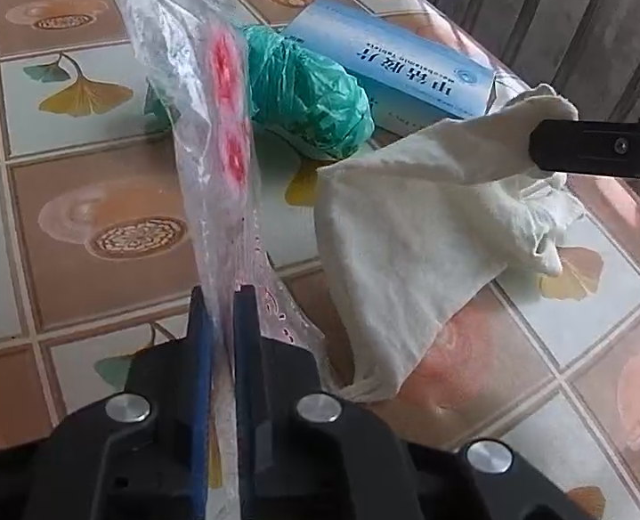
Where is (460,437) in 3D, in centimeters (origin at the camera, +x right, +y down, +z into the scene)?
(5.5, 6.8, 19.6)

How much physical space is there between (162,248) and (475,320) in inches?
5.42

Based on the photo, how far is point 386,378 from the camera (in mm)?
192

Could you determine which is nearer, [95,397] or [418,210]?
[95,397]

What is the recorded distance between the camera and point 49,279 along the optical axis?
0.193m

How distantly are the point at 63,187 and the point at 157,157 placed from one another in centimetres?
4.8

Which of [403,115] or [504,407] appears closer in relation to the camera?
[504,407]

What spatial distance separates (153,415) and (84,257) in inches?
5.71

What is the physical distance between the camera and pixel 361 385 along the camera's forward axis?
194 mm

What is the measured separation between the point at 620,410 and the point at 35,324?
25.0cm

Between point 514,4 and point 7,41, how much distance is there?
110.9 centimetres

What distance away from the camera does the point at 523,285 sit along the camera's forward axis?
254 mm

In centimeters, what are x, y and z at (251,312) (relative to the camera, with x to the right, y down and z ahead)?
(-1.4, 1.1, 10.9)

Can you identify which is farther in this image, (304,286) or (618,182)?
(618,182)

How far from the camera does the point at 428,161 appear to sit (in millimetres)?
194

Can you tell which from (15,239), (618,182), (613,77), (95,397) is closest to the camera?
(95,397)

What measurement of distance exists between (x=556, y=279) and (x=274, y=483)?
0.228 m

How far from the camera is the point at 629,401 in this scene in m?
0.224

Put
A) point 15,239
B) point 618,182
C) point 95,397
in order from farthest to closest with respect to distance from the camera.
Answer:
point 618,182
point 15,239
point 95,397

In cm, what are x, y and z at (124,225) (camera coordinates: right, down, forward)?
(-8.2, -1.3, 21.9)

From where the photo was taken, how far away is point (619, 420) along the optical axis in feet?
0.709

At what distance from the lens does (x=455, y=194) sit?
0.210 meters

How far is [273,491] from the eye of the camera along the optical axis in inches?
2.87
